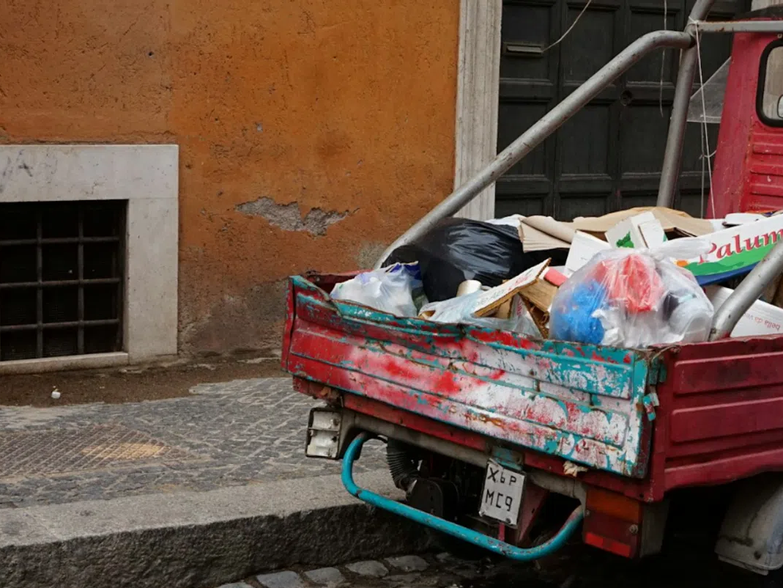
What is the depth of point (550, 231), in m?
4.36
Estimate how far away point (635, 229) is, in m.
4.21
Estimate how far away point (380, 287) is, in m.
4.26
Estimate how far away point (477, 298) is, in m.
3.82
